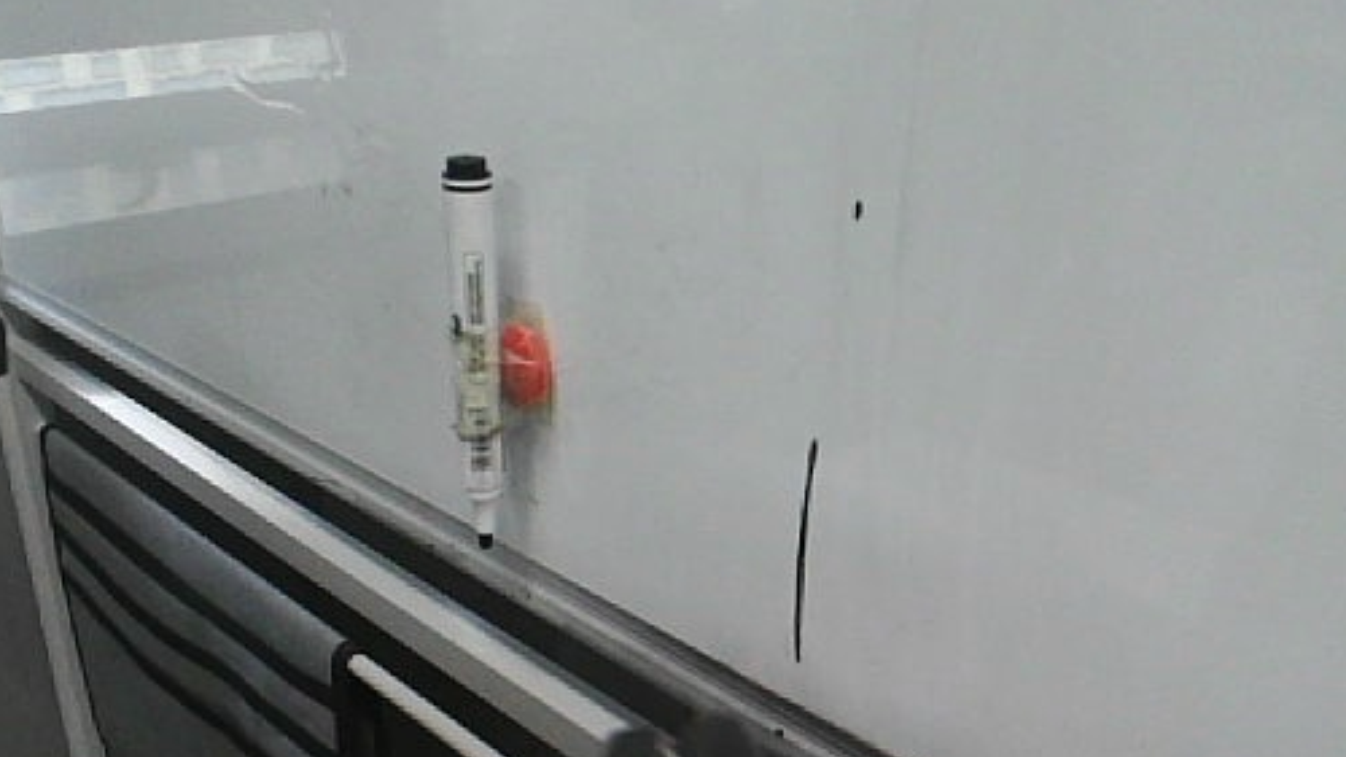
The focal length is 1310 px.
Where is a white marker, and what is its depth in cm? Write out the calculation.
Pixel: (469, 214)
Endpoints: (466, 156), (487, 546)
Size in the image = √((487 - 466)² + (546 - 156)²) = 391 px
Real size ≈ 13.4 cm
Depth = focal length × real size / size in the image = 1310 × 13.4 / 391 = 44.9 cm
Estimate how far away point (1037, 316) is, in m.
0.291
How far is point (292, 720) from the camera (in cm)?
69.1
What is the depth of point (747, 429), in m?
0.372
